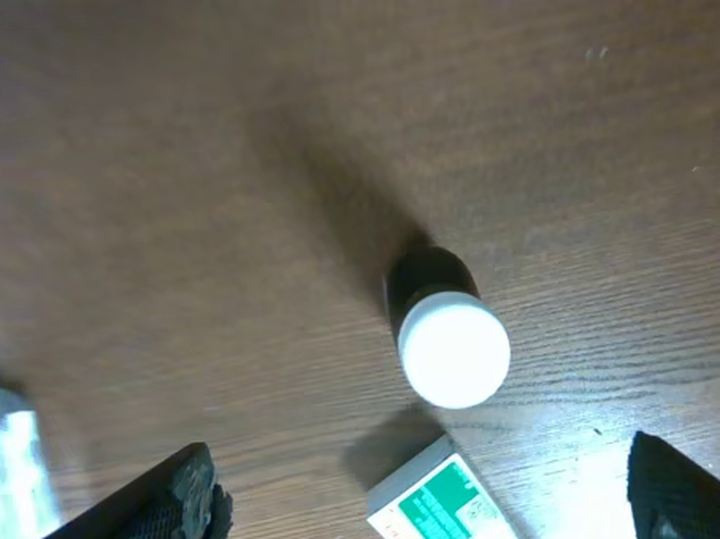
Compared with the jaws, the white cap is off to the right.
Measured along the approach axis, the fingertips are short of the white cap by 4.9 cm.
